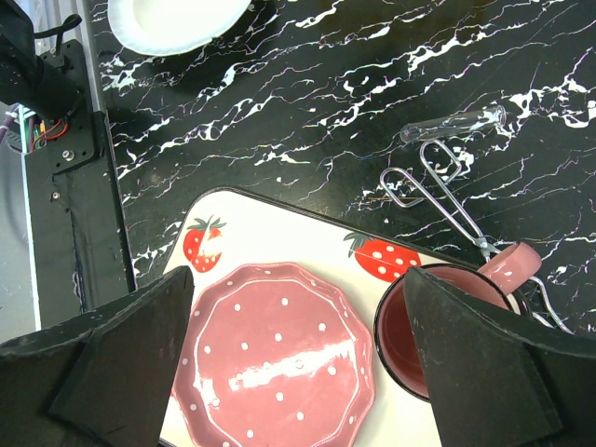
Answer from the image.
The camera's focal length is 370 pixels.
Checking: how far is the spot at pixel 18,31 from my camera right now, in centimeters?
38.7 centimeters

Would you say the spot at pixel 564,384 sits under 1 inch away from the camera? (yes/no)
no

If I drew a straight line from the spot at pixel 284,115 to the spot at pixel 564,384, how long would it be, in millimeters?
405 millimeters

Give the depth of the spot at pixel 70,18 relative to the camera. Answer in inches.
20.2 inches

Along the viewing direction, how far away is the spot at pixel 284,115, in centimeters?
42.6 centimeters

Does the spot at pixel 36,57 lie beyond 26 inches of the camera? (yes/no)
no

